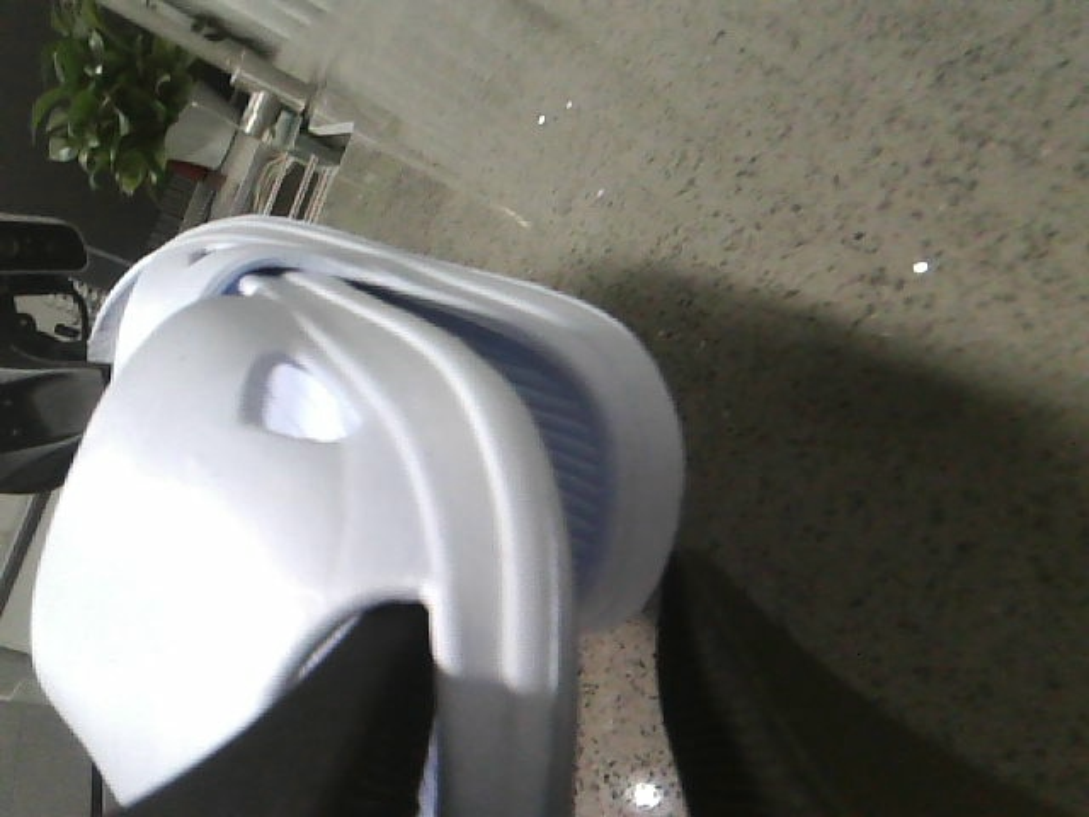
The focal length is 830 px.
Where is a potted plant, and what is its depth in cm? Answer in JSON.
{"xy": [111, 109], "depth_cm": 136.9}
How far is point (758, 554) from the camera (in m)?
0.231
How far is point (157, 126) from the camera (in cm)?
141.3
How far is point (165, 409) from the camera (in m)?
0.145
